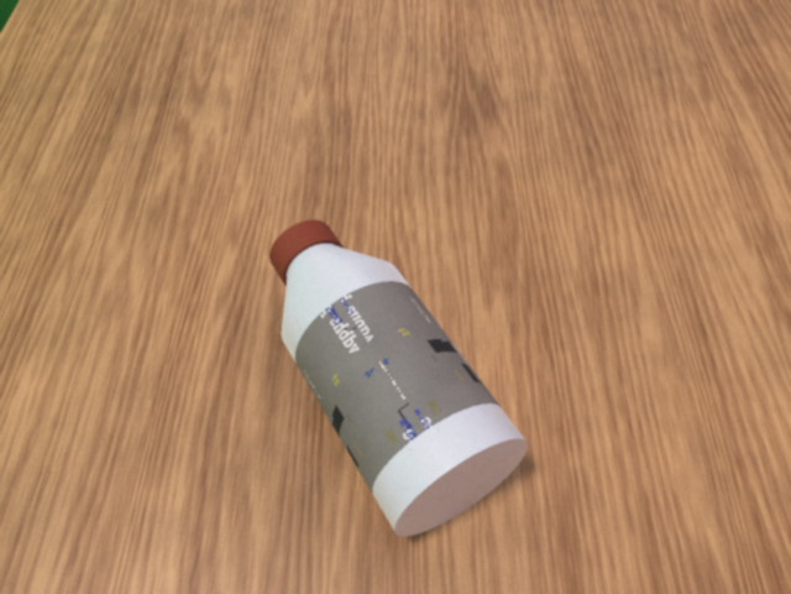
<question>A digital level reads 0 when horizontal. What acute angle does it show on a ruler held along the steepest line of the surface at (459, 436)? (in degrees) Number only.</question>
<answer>2</answer>
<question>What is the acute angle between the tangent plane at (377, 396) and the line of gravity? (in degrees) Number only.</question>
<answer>61</answer>
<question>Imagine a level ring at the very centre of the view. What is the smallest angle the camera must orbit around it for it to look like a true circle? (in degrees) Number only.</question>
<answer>36</answer>
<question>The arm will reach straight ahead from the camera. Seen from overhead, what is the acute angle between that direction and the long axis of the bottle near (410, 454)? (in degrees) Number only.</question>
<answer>31</answer>
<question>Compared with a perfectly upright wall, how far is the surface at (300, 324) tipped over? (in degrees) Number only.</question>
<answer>37</answer>
